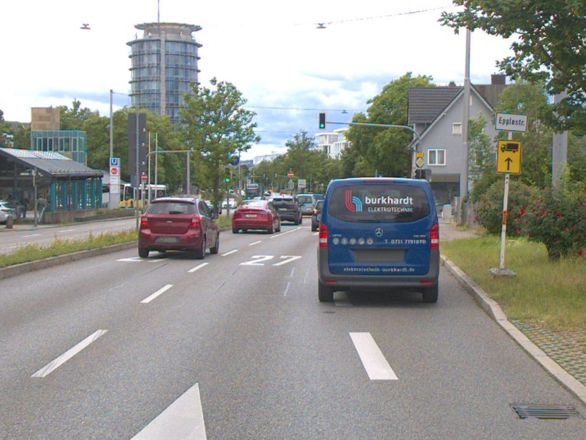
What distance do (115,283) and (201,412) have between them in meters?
10.7

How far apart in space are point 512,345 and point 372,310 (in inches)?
144

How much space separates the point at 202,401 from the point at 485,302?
780 centimetres

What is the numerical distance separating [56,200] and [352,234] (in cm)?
5017

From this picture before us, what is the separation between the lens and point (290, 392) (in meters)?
7.85

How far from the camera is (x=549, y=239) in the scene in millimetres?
21482

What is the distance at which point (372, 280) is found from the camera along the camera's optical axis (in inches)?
540

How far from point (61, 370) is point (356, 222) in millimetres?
6095

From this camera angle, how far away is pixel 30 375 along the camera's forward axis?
8.33 m

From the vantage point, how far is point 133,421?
683 cm

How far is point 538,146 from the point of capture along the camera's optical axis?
4849 centimetres

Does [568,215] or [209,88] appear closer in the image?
[568,215]

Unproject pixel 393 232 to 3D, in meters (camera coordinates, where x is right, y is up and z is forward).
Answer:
(1.45, -0.17, 13.78)

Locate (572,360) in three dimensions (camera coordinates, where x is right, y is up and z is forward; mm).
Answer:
(2723, -1303, 9295)

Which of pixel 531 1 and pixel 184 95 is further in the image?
pixel 184 95

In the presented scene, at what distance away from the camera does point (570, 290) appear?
47.1 feet

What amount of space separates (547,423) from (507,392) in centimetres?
102

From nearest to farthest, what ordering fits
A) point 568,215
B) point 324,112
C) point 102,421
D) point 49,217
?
point 102,421, point 568,215, point 324,112, point 49,217

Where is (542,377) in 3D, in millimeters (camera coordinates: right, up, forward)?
(2194, -1320, 8374)

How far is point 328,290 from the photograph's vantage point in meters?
14.5

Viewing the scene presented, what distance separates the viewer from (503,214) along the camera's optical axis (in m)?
29.6

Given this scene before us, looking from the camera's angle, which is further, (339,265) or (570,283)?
(570,283)

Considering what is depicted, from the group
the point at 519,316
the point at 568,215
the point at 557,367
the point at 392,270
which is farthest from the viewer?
the point at 568,215
